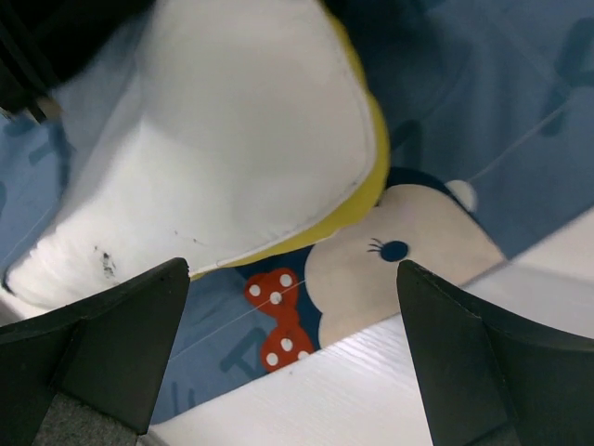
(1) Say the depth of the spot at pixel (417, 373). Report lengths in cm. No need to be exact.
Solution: roughly 12 cm
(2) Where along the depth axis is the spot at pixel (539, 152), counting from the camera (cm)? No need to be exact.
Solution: roughly 18 cm
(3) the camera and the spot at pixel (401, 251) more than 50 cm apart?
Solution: no
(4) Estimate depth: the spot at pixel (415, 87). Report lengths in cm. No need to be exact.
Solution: roughly 22 cm
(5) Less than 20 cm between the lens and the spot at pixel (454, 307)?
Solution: yes
